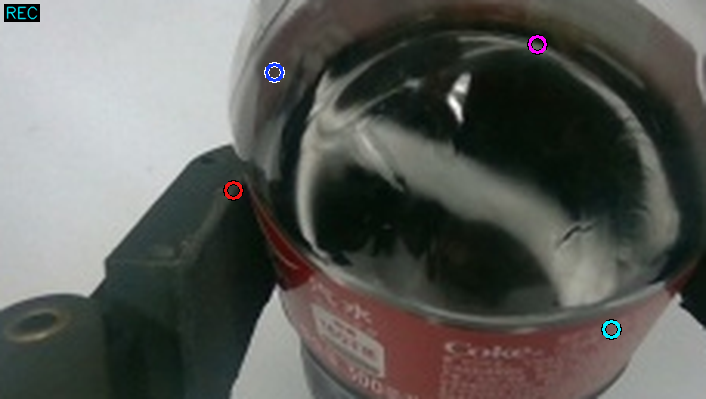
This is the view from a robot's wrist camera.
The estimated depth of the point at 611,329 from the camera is 71 millimetres.
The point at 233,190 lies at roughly 86 millimetres from the camera.
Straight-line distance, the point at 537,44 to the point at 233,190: 42 millimetres.
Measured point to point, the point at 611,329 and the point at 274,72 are 45 millimetres apart.
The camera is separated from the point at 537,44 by 62 millimetres.
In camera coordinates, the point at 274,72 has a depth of 73 millimetres.
